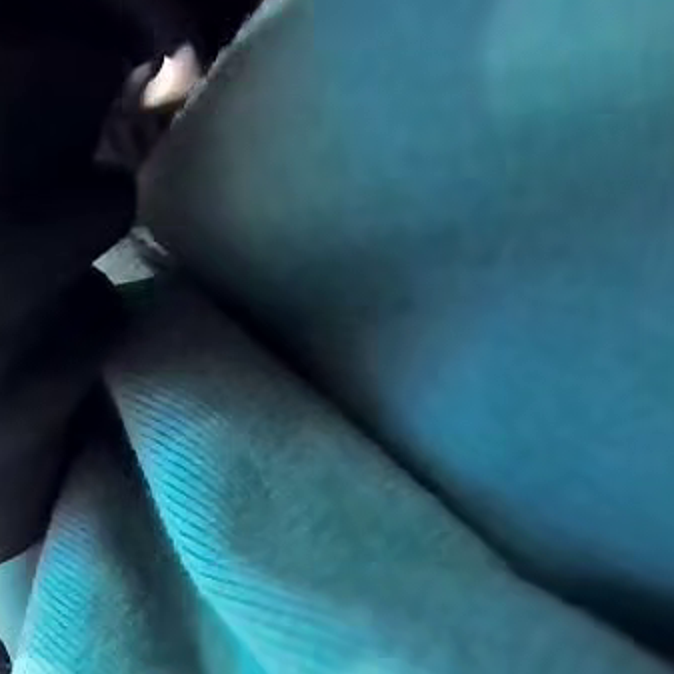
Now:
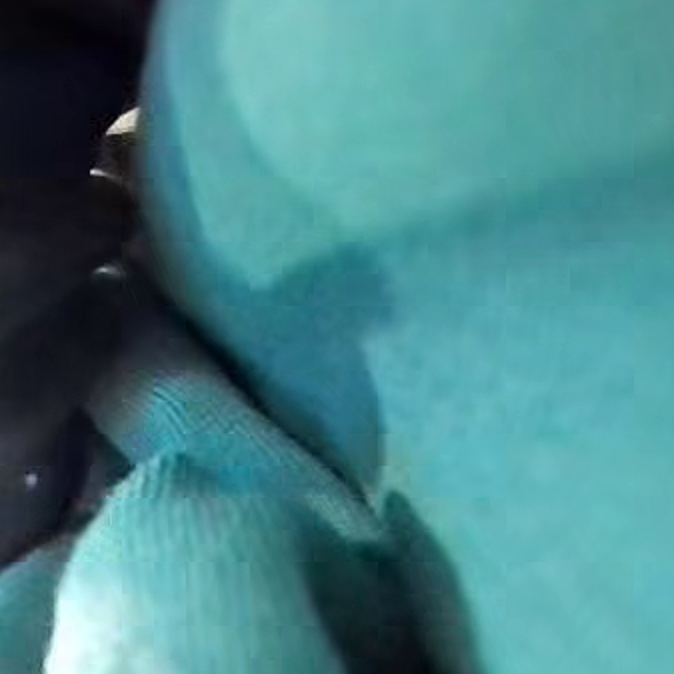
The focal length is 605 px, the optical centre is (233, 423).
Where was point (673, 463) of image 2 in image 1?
out of view
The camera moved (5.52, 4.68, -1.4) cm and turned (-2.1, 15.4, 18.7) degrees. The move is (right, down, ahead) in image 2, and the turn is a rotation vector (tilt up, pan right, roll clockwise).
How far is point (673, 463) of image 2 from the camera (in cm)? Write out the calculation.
Match in image 1: out of view, so can't triangulate
Depth by eye ≈ 3.7 cm
